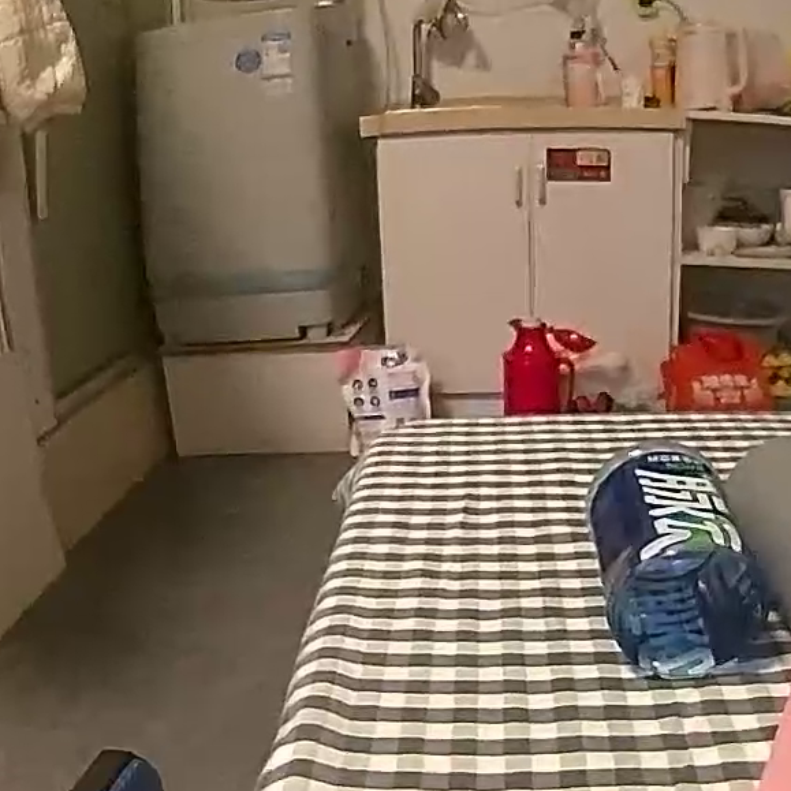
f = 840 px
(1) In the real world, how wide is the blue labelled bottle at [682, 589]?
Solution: Something like 5.8 centimetres.
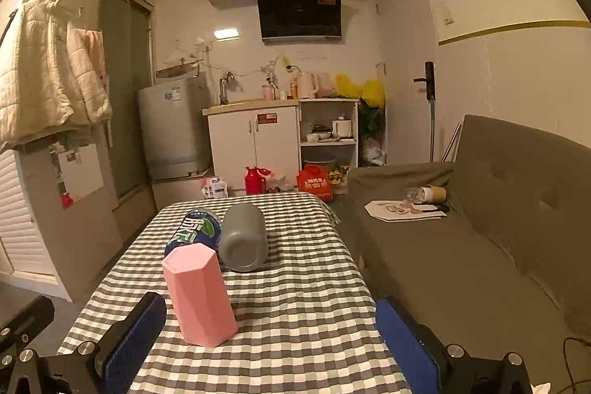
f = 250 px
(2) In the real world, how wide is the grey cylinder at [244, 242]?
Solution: Something like 6.4 centimetres.
